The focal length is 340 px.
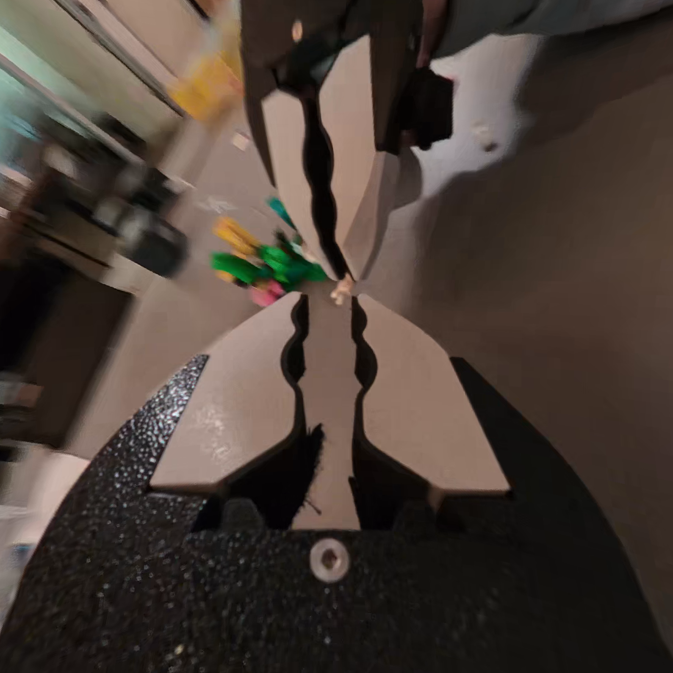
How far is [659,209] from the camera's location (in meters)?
0.148

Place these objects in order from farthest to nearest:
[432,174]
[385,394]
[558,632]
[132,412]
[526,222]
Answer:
[132,412] > [432,174] > [526,222] > [385,394] > [558,632]

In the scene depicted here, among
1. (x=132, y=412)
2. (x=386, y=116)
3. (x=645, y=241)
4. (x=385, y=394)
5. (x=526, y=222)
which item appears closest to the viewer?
(x=385, y=394)

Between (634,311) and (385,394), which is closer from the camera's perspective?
(385,394)

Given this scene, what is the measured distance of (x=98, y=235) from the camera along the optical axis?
3.945 m

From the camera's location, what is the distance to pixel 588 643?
0.147 ft

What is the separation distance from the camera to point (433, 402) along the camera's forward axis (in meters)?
0.082

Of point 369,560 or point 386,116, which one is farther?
point 386,116

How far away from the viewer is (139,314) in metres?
0.453

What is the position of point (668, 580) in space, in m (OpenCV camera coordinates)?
(0.100, 0.074, 0.110)

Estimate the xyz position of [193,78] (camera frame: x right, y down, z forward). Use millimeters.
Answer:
(-249, -447, 564)

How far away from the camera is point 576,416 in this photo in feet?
0.454

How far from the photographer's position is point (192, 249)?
1.414ft

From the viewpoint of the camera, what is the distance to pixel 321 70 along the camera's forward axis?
0.509 ft

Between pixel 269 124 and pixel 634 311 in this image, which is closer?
pixel 634 311

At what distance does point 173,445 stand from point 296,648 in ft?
0.138

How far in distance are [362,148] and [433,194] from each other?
108 mm

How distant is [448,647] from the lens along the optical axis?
0.044 m

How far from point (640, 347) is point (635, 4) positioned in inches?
6.98

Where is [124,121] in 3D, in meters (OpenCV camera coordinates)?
(-2.786, -2.826, 4.269)

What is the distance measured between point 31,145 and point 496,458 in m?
4.425

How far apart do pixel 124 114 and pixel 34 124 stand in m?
1.477

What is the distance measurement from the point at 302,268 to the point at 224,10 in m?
0.670
